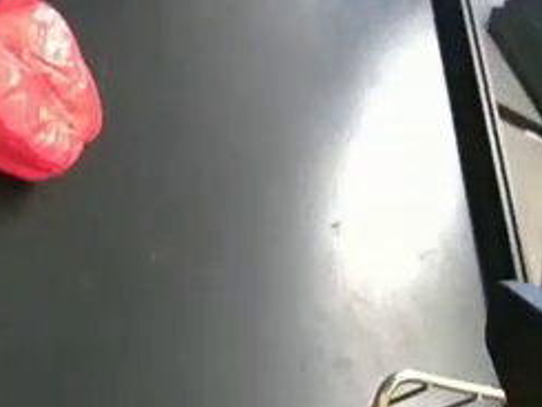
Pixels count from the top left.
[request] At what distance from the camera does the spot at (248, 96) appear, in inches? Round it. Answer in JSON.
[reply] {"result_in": 18}
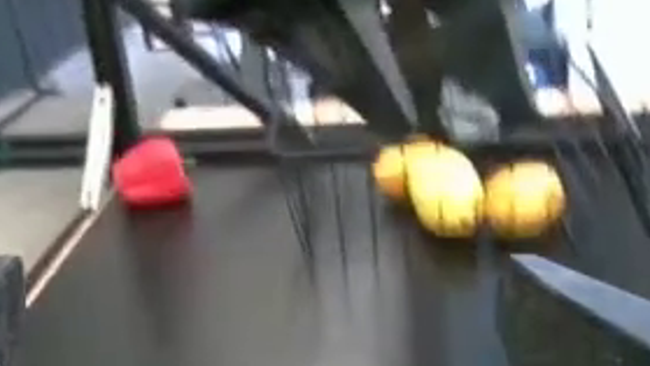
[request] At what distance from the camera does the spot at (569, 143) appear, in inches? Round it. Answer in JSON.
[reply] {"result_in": 35}
